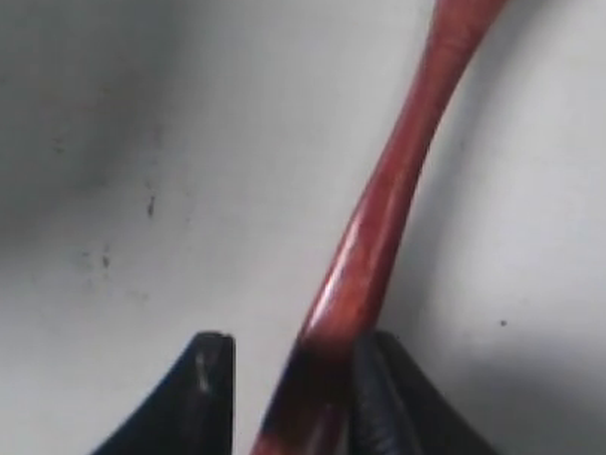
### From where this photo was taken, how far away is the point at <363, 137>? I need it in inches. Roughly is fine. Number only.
6

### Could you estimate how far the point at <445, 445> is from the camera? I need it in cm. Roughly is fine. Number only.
8

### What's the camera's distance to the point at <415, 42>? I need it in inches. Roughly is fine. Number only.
6

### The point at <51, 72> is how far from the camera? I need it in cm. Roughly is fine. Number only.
15

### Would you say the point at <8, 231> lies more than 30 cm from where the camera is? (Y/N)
N

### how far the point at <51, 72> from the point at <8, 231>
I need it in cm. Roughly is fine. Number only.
3

